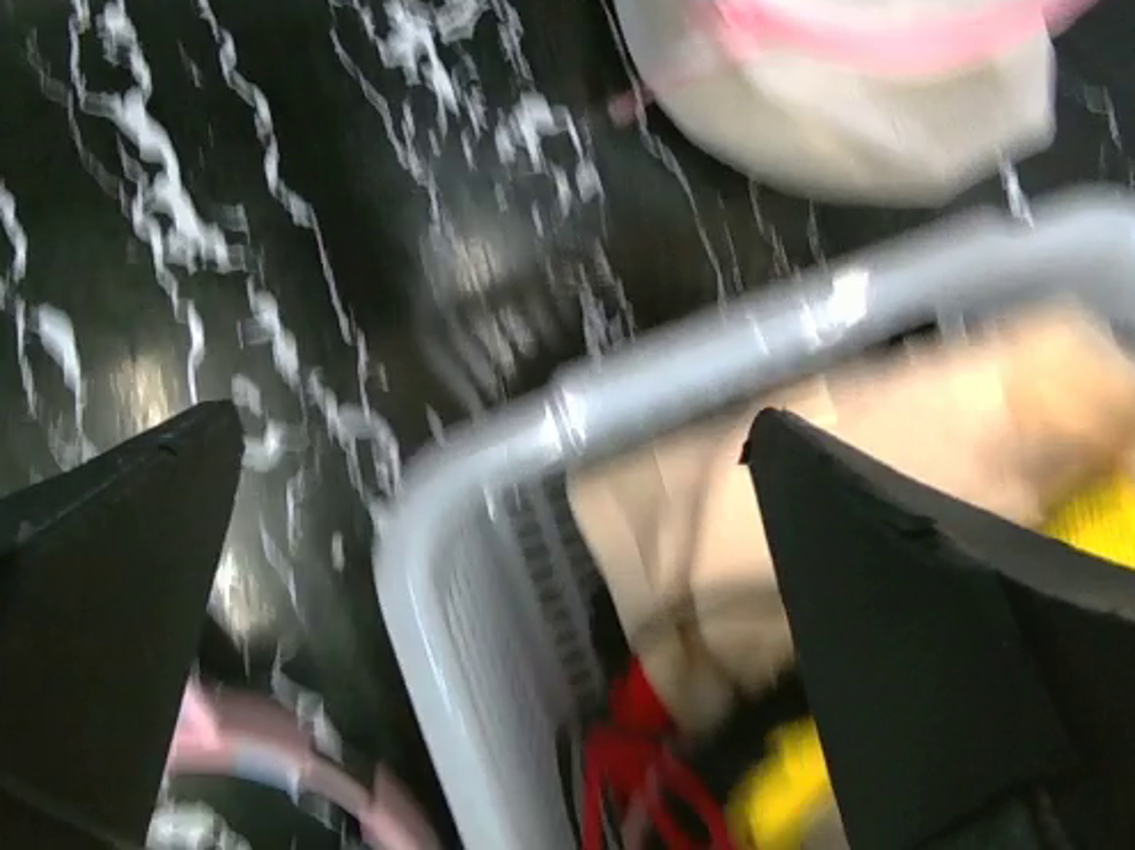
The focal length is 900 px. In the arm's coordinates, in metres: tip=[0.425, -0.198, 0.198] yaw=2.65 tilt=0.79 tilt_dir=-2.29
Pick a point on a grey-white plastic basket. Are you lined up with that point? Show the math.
Grey-white plastic basket: pixel (473, 665)
Where the gripper would land, going straight down: (392, 312)
Offset right in the image: about 0.016 m
Offset up in the image: about -0.093 m
Image right, in the arm's axes = (cos(yaw), sin(yaw)) = (cos(2.65), sin(2.65)) = (-0.882, 0.472)
Image up, in the arm's axes = (-sin(yaw), cos(yaw)) = (-0.472, -0.882)
Move = offset right * image right + offset up * image up = 0.016 * (-0.882, 0.472) + (-0.093) * (-0.472, -0.882) = (0.030, 0.090) m
New position = tip + move = (0.425, -0.198) + (0.030, 0.090) = (0.455, -0.108) m
Distance to move = sqrt(0.030^2 + 0.090^2) = 0.095 m
Lined up (within 0.02 m)? 0.095 >= 0.02, so no
